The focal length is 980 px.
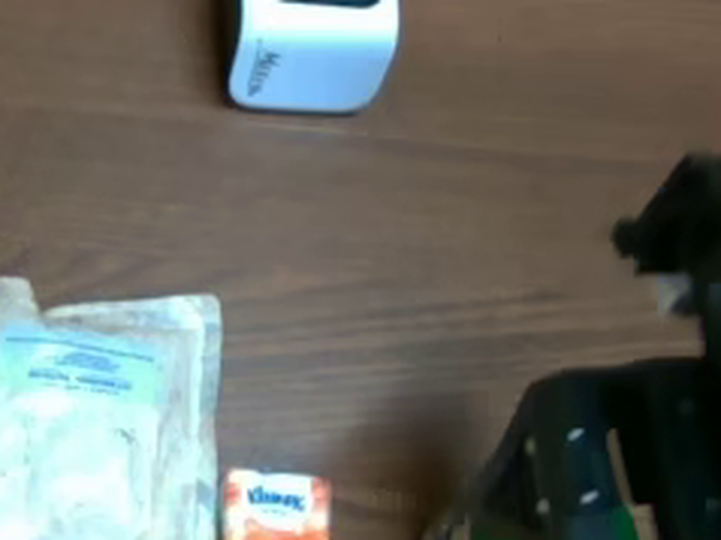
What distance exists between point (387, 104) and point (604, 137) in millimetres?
145

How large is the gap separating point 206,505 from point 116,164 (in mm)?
198

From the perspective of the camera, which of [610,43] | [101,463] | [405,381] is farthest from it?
[610,43]

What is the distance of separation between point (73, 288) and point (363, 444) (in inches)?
6.60

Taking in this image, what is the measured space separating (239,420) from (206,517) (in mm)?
61

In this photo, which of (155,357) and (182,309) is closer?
(155,357)

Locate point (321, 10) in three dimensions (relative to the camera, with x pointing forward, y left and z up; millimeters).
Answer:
(538, 24, 137)

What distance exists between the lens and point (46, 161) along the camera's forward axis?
1.680ft

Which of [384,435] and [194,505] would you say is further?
[384,435]

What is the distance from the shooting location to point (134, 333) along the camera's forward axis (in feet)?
1.511

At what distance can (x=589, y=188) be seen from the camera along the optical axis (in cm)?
63.6

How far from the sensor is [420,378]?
1.744ft

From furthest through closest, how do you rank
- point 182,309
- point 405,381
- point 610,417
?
point 405,381, point 182,309, point 610,417

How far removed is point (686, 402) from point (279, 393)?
8.59 inches

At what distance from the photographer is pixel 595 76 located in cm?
68.3

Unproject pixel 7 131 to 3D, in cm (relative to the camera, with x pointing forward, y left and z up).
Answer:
(51.1, 19.0, 7.6)

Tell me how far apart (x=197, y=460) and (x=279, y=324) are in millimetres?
95

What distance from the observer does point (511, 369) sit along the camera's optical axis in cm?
55.5

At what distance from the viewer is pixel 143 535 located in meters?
0.415

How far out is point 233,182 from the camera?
54.7 centimetres

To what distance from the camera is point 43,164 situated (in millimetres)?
511

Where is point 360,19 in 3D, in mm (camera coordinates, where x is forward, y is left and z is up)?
(545, 3, 133)
